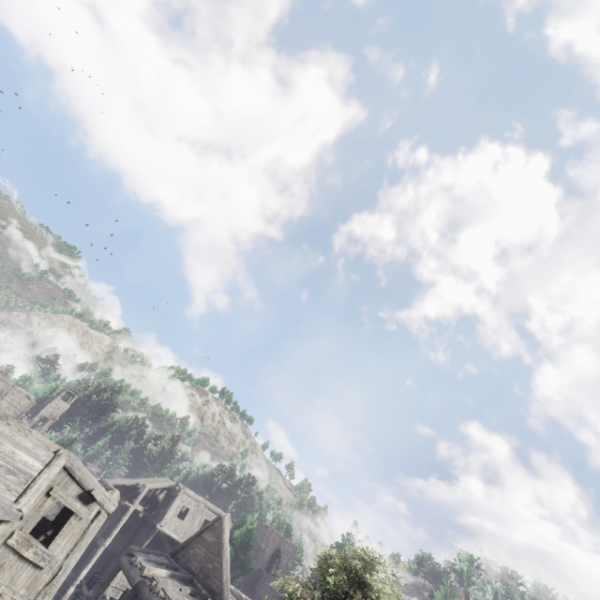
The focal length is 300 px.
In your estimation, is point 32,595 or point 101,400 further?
point 101,400

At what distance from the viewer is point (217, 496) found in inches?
2931

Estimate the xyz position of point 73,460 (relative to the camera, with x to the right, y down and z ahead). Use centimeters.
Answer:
(-749, 532, 992)

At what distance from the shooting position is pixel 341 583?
9047 millimetres

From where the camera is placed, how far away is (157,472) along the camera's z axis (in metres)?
60.2

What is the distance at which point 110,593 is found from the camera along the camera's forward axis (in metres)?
22.6

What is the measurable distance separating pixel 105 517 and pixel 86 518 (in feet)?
1.70

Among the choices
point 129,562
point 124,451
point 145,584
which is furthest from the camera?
point 124,451

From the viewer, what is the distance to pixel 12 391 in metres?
32.0

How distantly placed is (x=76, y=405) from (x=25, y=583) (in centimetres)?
8553

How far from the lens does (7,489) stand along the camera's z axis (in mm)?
7605

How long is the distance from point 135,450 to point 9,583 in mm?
65675

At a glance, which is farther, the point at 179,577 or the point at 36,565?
the point at 179,577

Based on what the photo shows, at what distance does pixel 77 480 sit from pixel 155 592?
7.94 m

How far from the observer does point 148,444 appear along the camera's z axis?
2415 inches

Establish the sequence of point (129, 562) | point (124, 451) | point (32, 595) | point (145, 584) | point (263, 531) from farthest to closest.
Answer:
point (124, 451), point (263, 531), point (129, 562), point (145, 584), point (32, 595)

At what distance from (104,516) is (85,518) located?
512 millimetres

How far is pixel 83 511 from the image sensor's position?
9.59m

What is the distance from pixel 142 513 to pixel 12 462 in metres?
22.4

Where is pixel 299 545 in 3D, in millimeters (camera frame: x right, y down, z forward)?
(-122, 64047, 78375)

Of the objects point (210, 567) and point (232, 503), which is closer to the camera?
point (210, 567)

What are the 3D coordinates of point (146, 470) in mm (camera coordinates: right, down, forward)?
(-31678, 35166, 62000)

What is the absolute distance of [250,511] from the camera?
31.9 m
